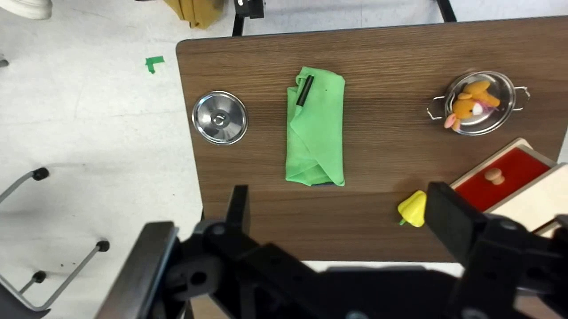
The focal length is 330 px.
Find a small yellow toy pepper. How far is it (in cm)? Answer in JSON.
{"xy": [412, 208], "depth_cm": 63.1}
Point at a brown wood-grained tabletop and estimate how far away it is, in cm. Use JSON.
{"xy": [372, 221], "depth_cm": 67.9}
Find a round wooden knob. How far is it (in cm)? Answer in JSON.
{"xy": [494, 176], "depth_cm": 57.3}
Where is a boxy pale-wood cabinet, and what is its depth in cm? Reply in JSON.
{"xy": [532, 195], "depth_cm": 53.1}
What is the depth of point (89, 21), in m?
1.320
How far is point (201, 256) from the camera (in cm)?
11.0
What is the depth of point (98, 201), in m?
1.714
